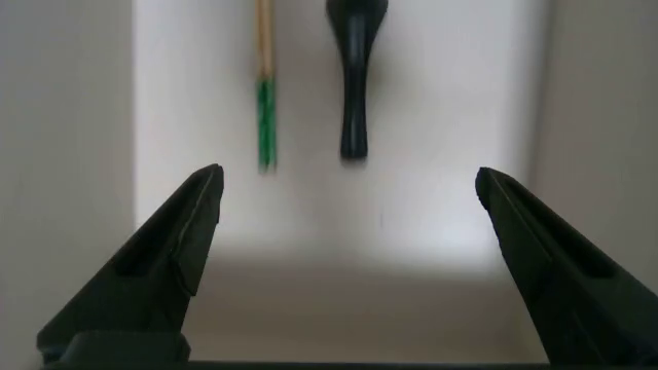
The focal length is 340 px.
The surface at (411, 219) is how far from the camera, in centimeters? 26.6 cm
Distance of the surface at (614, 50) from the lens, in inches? 7.1 in
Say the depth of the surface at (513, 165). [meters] 0.253 m
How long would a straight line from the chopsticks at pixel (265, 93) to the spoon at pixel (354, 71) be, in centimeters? 7.0 cm
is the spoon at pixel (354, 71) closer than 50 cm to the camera yes
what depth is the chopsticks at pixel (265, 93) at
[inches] 10.2 in
